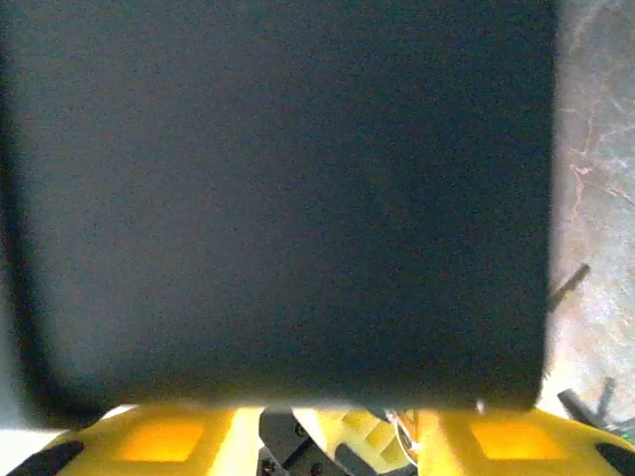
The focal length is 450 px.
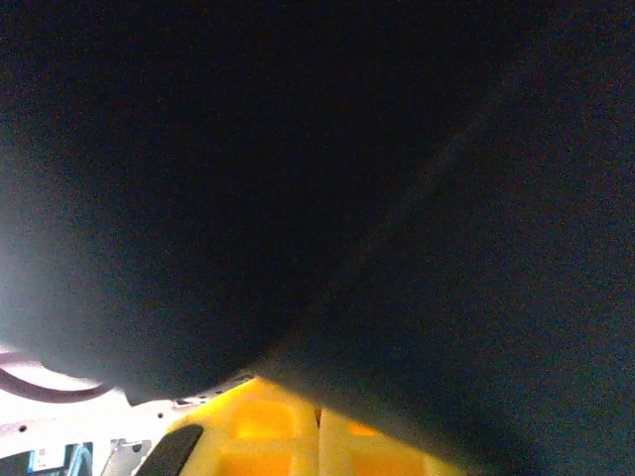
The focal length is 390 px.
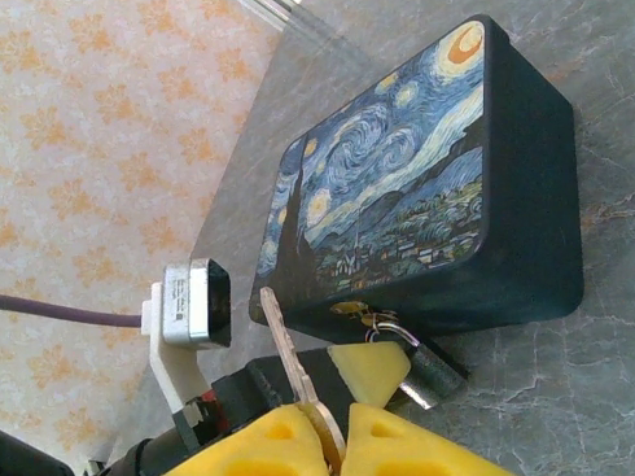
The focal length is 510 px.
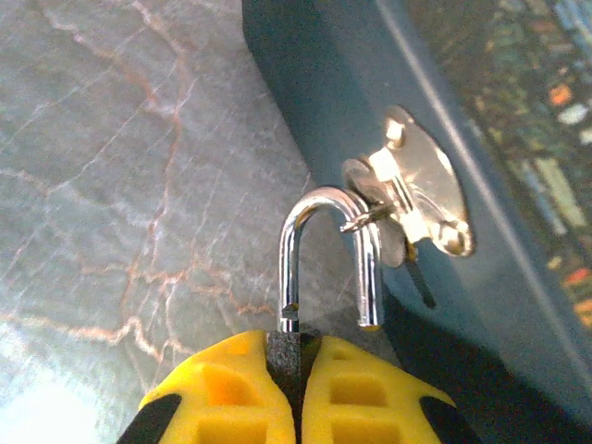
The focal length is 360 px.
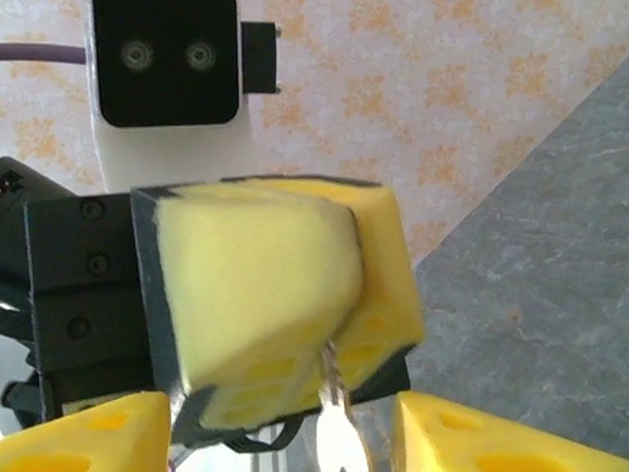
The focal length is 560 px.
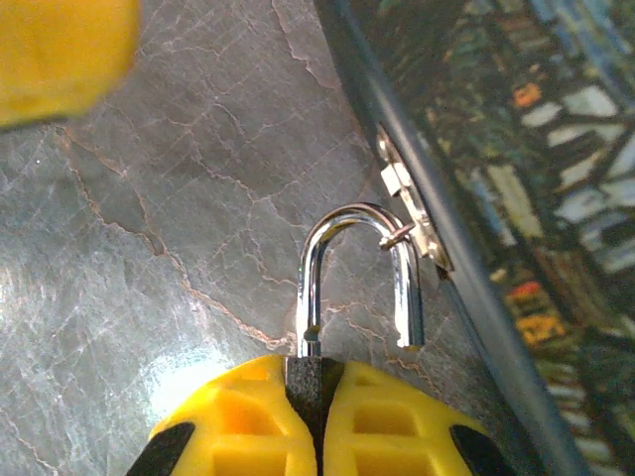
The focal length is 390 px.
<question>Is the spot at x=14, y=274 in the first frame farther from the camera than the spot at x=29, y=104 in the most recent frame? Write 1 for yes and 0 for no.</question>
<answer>0</answer>
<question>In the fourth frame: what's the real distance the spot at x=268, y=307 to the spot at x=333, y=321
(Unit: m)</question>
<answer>0.020</answer>
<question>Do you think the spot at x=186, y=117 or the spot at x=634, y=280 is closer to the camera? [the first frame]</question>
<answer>spot at x=186, y=117</answer>
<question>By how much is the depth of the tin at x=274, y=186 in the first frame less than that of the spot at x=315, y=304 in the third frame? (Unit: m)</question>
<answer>0.200</answer>
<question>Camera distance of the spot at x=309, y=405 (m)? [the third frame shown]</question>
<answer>0.090</answer>
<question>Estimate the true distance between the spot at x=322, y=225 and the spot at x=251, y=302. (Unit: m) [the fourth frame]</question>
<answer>0.031</answer>
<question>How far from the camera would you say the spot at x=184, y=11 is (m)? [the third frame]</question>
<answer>0.752</answer>
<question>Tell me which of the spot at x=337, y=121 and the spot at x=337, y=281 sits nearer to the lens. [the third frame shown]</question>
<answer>spot at x=337, y=281</answer>
